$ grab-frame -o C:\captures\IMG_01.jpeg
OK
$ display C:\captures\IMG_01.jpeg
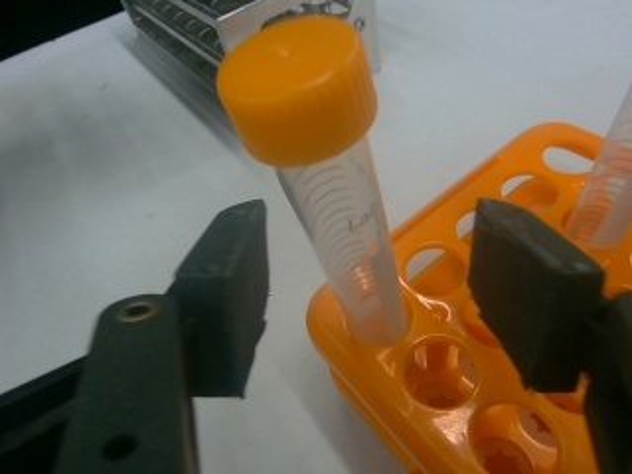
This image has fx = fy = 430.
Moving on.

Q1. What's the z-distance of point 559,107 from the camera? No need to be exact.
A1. I'd estimate 9 in.

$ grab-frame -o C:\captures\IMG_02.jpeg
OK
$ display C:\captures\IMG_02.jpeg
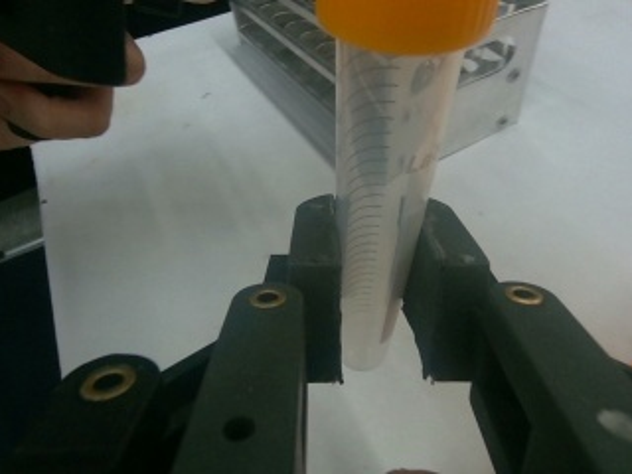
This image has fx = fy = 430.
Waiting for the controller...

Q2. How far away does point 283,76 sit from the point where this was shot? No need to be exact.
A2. I'd say 14 in.

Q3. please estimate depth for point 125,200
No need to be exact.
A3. It's roughly 11 in from the lens.

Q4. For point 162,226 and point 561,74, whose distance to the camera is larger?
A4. Point 561,74 is the more distant one.

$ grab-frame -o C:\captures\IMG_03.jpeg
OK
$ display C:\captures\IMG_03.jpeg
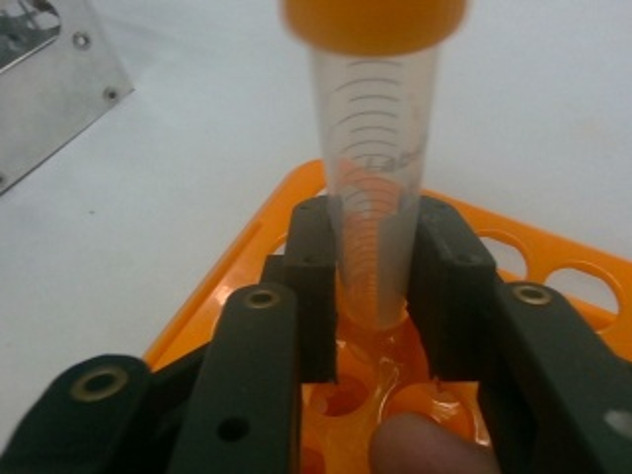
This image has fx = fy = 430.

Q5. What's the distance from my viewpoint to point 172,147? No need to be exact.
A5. 9 in, roughly.

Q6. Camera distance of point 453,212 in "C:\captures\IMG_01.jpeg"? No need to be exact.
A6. 5 in.

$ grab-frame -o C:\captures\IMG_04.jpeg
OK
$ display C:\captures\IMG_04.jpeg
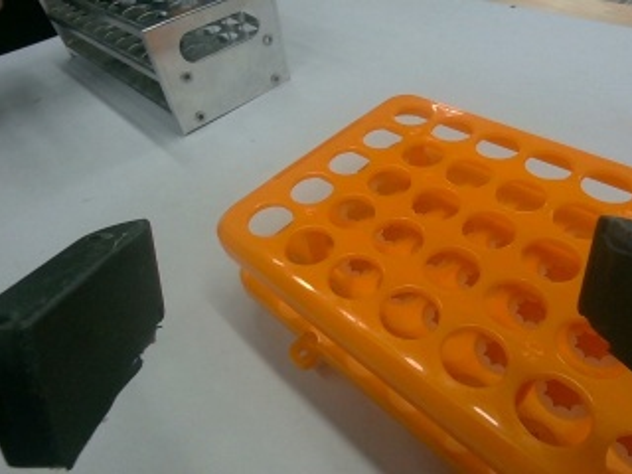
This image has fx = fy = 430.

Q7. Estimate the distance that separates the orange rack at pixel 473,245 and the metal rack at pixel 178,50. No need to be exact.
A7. It comes to 9 in.

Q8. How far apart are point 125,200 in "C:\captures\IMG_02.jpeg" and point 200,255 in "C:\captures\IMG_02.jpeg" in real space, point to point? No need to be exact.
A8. They're about 3 in apart.

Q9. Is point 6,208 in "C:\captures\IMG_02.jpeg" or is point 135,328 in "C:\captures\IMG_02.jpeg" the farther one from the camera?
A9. The farther one is point 6,208 in "C:\captures\IMG_02.jpeg".

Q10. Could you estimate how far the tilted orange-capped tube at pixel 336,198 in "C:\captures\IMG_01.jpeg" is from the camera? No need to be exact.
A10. It's roughly 3 in from the lens.

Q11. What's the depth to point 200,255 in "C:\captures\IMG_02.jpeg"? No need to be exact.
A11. 9 in from the camera.

